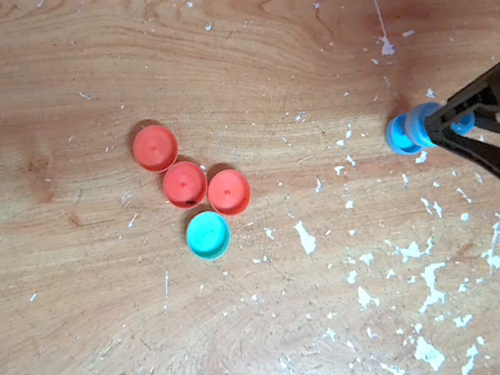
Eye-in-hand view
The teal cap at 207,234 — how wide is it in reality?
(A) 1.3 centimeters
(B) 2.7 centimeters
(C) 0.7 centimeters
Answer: (B)
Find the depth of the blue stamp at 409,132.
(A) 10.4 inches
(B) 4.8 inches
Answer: (A)
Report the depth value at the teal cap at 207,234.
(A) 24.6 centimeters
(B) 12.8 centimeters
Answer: (A)
